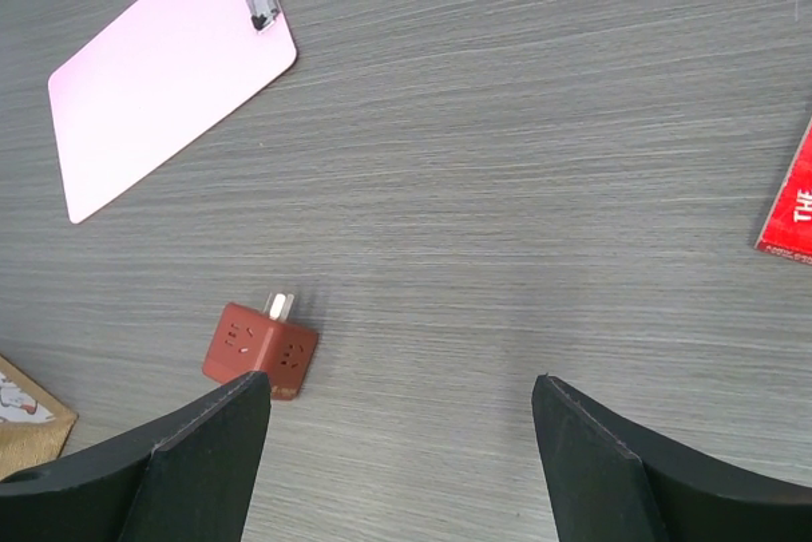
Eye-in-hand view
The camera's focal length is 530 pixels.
jaw tip to the red book @ (x=801, y=188) distance = 0.278m
